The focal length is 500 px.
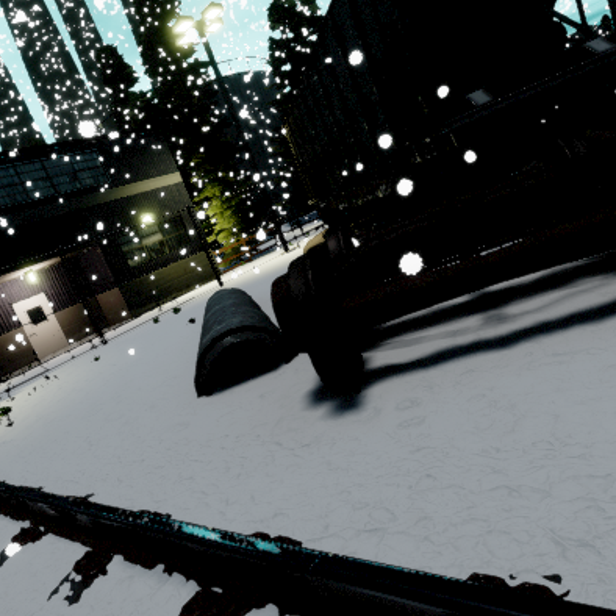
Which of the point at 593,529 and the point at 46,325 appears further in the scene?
the point at 46,325

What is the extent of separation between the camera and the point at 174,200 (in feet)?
78.8

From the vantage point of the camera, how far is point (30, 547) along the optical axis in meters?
2.45

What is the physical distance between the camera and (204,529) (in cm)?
172

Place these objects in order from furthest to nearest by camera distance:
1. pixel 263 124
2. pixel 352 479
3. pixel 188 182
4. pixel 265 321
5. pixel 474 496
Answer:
pixel 263 124 > pixel 188 182 > pixel 265 321 > pixel 352 479 > pixel 474 496

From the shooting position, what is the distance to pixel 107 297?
70.2 ft

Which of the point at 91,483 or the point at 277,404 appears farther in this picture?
the point at 277,404

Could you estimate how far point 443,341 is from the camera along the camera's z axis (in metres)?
3.73

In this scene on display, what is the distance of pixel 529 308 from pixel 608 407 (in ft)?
5.40

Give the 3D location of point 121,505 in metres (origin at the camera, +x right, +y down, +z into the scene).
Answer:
(-1.04, 1.10, 2.58)

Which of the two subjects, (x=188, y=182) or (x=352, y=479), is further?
(x=188, y=182)

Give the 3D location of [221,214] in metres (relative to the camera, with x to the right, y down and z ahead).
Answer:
(-5.16, -5.29, 28.89)

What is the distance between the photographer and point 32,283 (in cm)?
1967

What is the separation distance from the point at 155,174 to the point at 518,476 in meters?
24.0

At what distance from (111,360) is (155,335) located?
59.7 inches

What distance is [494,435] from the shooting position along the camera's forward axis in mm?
2306

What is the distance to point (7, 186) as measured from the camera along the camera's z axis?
17.9 meters

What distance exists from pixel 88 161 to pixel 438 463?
73.5 ft

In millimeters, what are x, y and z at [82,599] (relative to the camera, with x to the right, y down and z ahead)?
(-937, 1212, 1874)

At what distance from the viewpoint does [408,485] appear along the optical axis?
6.56 ft

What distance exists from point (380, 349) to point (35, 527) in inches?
109

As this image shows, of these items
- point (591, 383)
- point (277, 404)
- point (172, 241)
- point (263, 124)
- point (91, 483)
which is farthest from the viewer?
point (263, 124)

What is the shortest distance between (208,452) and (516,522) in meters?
2.03
